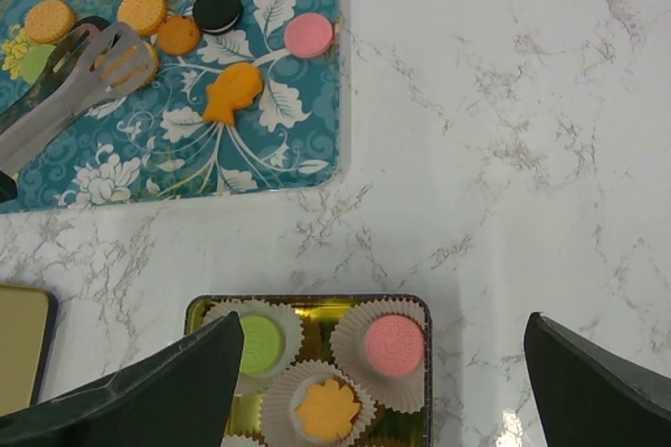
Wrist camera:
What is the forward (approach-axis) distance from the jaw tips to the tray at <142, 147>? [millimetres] 289
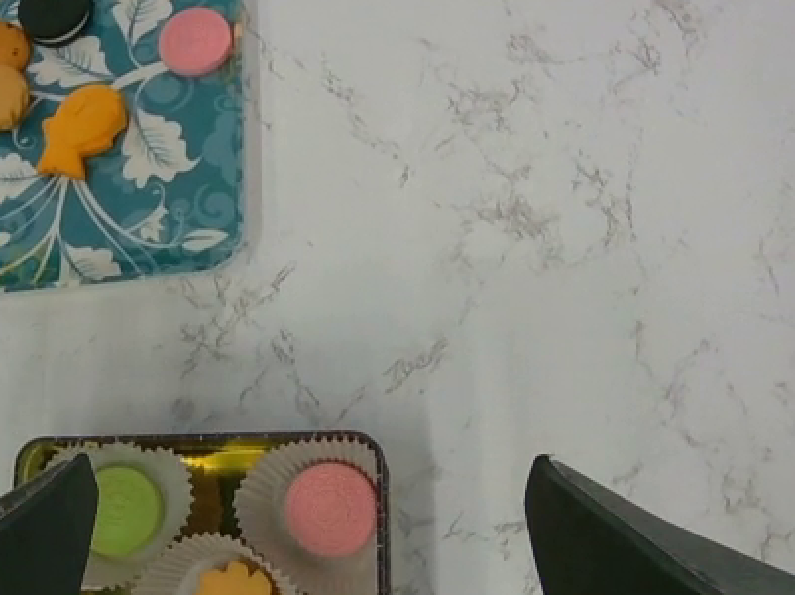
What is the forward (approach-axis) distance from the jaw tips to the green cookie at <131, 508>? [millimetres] 118
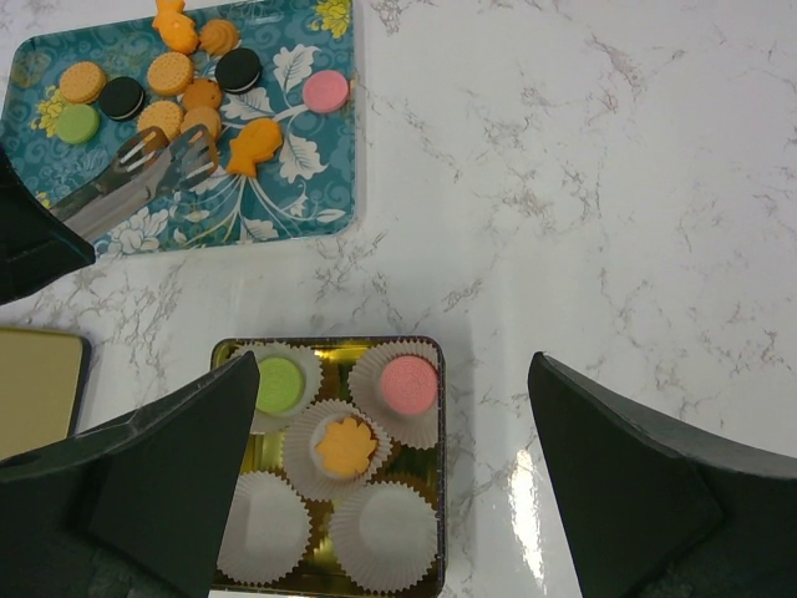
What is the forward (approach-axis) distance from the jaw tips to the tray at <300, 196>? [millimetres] 275
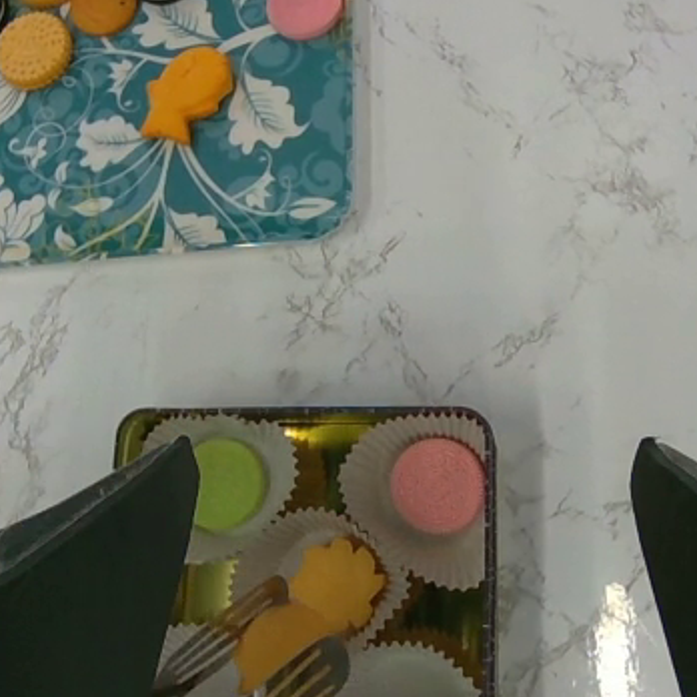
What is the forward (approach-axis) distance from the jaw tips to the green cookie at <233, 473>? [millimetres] 124
